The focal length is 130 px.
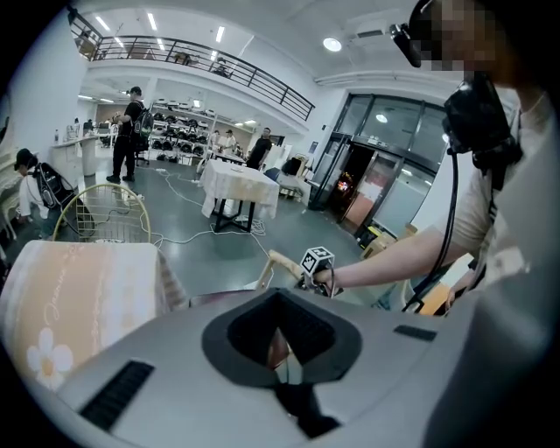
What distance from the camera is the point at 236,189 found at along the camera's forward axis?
119.7 cm

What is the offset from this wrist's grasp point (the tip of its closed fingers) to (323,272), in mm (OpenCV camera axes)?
(135, 97, 274)

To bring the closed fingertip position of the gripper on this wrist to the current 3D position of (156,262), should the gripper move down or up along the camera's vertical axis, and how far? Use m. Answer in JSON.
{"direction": "down", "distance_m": 0.059}

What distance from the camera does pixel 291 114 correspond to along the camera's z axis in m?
3.711

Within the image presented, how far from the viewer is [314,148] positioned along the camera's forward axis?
4.131 metres

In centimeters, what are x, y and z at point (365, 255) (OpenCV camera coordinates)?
(171.8, 62.2, 226.6)

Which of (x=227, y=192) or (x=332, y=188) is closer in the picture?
(x=227, y=192)

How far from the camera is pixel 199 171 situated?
2999mm

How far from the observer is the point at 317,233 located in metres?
2.617

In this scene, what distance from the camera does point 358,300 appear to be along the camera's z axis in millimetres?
1411

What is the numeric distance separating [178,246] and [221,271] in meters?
0.508

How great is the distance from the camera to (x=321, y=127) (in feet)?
12.685

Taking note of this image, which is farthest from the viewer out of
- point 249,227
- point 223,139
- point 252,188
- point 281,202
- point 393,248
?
point 281,202

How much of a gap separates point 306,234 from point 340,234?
1306mm

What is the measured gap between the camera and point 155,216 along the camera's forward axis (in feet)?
4.091

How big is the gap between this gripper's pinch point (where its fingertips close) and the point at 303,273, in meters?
0.342

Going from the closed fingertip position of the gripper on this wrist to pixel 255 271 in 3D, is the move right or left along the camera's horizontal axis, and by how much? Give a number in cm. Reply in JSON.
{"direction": "left", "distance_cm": 22.6}

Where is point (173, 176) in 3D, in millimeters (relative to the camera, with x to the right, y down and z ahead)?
(-2293, -1063, 2388)

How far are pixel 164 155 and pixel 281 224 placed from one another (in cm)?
410.6

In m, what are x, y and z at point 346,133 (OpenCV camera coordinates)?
(2.271, -3.010, 3.571)

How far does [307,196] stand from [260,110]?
3116mm

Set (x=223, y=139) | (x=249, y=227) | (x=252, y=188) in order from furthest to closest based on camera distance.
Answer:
(x=223, y=139) → (x=249, y=227) → (x=252, y=188)

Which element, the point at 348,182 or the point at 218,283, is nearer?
the point at 218,283

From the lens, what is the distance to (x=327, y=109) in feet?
11.832

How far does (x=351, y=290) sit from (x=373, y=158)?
11.106 feet

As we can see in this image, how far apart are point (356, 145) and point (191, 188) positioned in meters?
4.448

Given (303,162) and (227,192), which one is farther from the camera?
(303,162)
